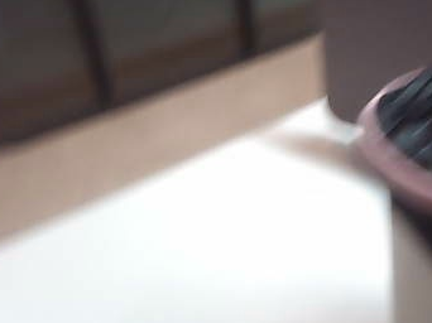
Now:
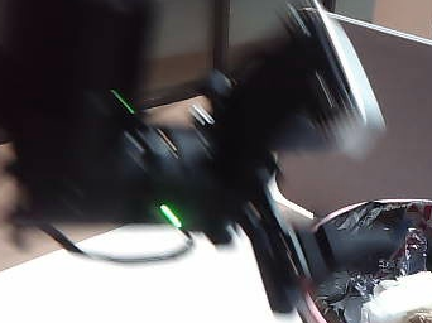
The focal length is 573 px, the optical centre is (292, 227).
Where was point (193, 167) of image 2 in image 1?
moved
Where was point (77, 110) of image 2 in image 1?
moved
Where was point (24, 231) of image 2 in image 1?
moved
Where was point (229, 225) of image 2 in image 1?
moved
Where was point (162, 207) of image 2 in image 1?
moved
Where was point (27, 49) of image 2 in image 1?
moved
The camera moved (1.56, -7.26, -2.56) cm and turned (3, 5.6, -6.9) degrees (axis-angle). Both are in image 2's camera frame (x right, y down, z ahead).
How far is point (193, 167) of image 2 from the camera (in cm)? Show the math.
In image 1: it moved, so can't triangulate
Estimated depth: about 28.8 cm
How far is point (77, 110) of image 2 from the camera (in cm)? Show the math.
In image 1: it moved, so can't triangulate
Estimated depth: about 23.2 cm
